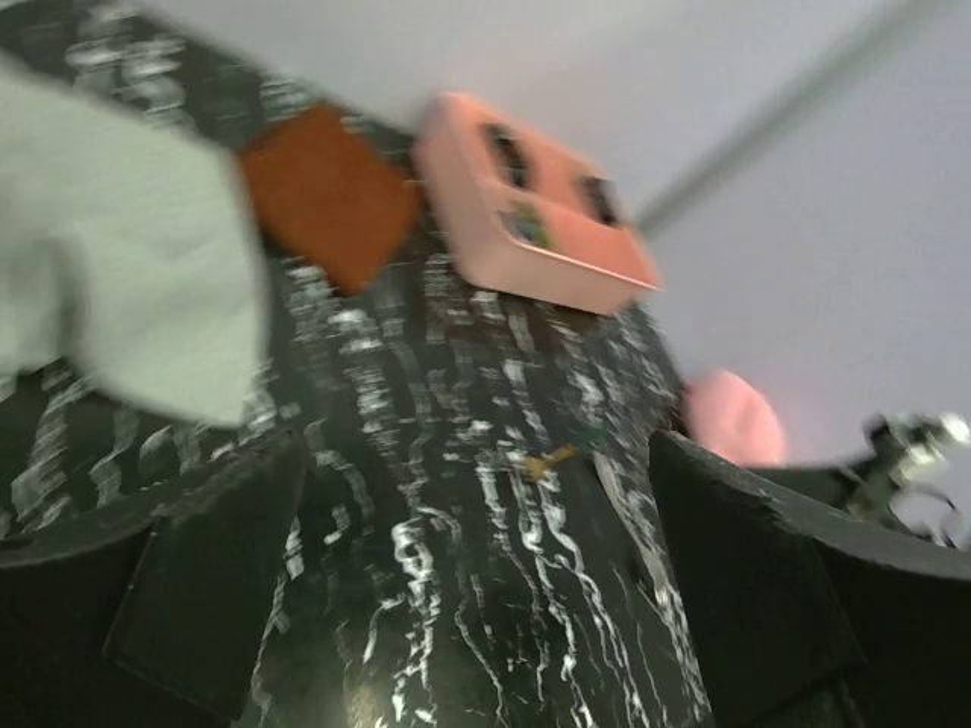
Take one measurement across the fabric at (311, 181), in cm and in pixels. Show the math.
Physical size ≈ 15.4 cm
Edges: (263, 135), (390, 257)
Size in pixels = √((390 - 263)² + (257 - 135)²) = 176 px
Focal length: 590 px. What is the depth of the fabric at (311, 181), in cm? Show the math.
Depth = focal length × physical size / size in pixels = 590 × 15.4 / 176 = 51.6 cm
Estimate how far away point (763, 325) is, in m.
0.879
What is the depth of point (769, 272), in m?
0.881
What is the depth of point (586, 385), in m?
0.681
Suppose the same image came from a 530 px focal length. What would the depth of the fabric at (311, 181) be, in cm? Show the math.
Depth = focal length × physical size / size in pixels = 530 × 15.4 / 176 = 46.4 cm
